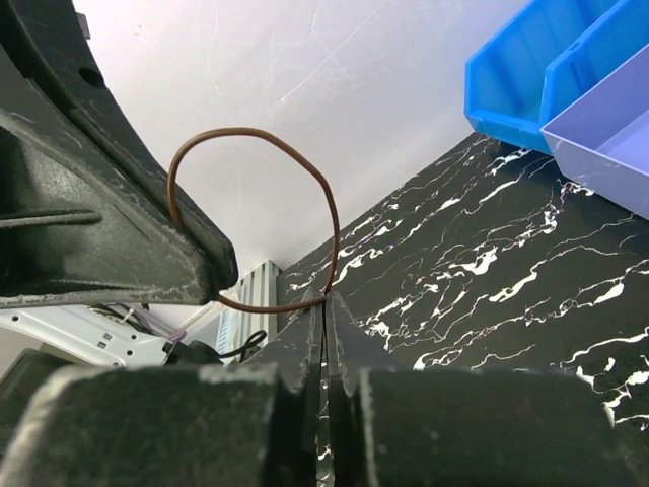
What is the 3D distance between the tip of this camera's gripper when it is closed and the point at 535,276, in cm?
31.8

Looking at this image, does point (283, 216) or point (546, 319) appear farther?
point (283, 216)

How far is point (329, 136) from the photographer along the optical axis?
2.141 ft

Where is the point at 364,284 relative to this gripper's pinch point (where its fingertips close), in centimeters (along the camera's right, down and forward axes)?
(5.2, 3.2, 40.5)

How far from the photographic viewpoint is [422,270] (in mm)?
498

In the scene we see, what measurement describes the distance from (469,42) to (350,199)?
0.308 m

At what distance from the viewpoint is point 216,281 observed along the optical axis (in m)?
0.101

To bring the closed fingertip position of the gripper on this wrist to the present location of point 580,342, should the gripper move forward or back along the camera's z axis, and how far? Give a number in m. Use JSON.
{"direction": "forward", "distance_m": 0.178}

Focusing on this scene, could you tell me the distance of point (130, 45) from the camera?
548mm

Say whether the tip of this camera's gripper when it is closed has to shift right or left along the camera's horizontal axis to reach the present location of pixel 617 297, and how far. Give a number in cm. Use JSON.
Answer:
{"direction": "right", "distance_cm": 24.4}

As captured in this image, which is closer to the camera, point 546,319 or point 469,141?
point 546,319

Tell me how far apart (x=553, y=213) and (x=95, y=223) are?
43.9cm

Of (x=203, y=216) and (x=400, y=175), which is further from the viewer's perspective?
(x=400, y=175)

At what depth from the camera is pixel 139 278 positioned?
0.110 metres

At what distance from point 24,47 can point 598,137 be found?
0.490 meters

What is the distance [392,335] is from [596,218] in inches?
9.53

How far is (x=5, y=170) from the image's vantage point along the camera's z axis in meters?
0.116

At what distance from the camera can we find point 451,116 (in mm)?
651

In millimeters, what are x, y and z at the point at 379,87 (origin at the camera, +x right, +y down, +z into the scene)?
(80, -248, 614)

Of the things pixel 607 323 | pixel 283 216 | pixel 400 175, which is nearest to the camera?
pixel 607 323

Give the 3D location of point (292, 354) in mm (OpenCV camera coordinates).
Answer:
(-8, 24, 88)

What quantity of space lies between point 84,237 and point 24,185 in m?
0.024

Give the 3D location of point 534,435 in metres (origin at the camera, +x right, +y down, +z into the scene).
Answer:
(0.016, 0.015, 0.031)

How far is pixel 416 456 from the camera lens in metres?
0.034

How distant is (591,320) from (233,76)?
0.543 meters

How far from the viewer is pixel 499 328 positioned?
1.254 feet

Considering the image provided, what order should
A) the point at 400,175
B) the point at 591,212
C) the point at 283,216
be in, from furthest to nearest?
the point at 283,216
the point at 400,175
the point at 591,212
